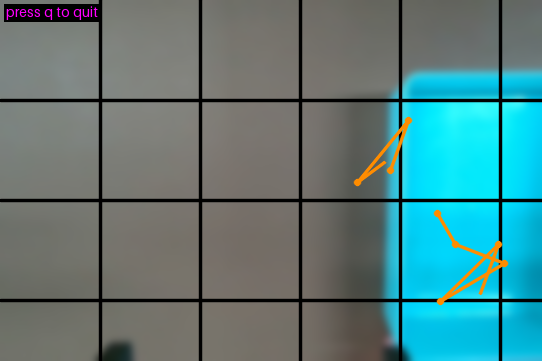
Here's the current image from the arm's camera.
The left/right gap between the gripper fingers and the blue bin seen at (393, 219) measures 13.8 centimetres right.
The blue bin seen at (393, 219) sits 50.5 centimetres from the camera.
